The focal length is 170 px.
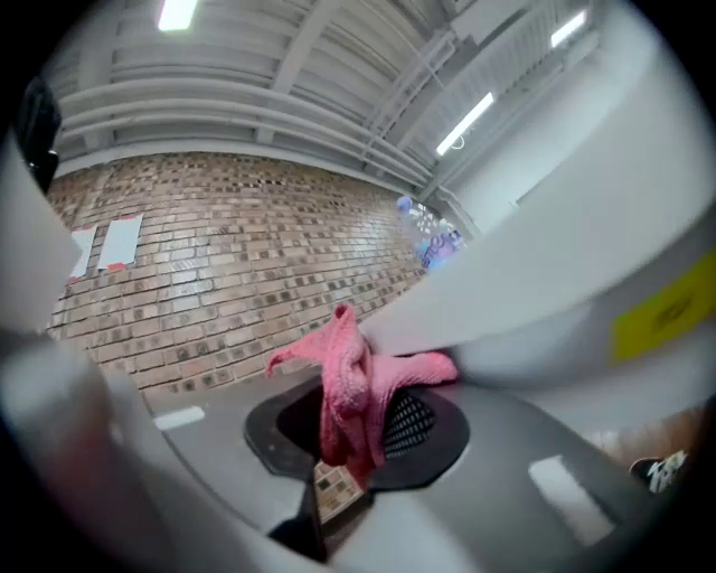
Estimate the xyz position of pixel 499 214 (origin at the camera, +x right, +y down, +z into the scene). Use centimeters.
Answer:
(262.1, -128.9, 255.0)

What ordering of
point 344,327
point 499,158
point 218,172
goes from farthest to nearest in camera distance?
point 499,158
point 218,172
point 344,327

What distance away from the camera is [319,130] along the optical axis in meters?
1.292

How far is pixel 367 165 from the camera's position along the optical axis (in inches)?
87.86

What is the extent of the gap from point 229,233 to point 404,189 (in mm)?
2927

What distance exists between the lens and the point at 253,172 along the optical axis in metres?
1.012

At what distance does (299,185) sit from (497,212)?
3.422 meters

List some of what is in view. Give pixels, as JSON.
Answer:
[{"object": "white table", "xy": [526, 279]}, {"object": "clear plastic bottle", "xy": [432, 241]}, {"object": "pink cloth", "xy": [352, 381]}]

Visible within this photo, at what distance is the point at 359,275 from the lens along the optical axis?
1.088m

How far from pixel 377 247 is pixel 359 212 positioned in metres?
0.432

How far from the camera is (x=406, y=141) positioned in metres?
1.957

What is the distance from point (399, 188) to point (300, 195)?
2114 mm

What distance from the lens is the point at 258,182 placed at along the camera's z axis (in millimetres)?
994

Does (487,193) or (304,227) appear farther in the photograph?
(487,193)

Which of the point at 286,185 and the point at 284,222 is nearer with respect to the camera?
the point at 284,222

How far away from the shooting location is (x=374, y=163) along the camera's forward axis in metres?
1.965

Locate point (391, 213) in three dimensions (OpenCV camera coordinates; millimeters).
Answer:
(351, -823, 1913)

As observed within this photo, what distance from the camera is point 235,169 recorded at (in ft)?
3.047
